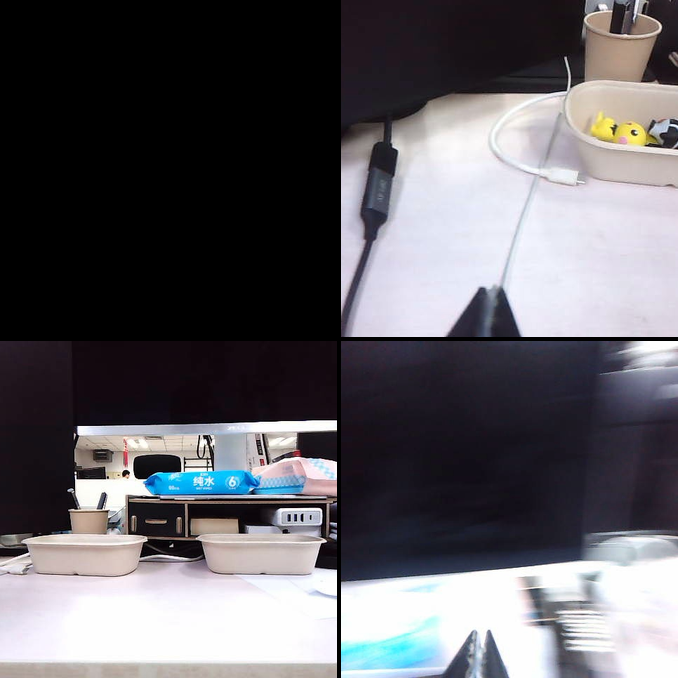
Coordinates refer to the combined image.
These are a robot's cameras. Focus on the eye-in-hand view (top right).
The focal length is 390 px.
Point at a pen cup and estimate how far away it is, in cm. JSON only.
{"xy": [619, 44], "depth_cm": 36.5}
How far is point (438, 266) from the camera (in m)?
0.257
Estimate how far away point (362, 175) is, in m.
0.327
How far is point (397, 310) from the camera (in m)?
0.231
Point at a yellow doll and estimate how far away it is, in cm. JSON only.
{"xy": [621, 133], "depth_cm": 34.4}
